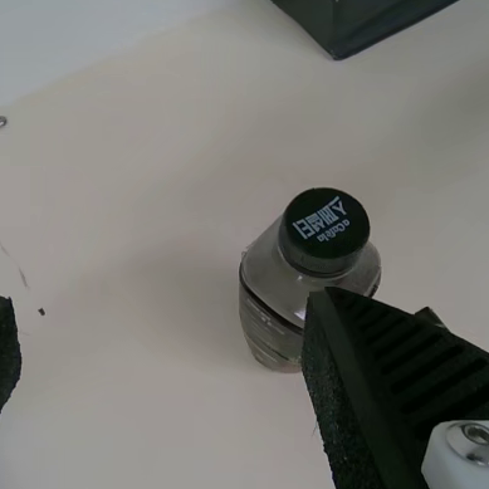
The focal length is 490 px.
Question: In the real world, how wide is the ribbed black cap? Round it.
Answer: 4cm

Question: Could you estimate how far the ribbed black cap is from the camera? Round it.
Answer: 22cm

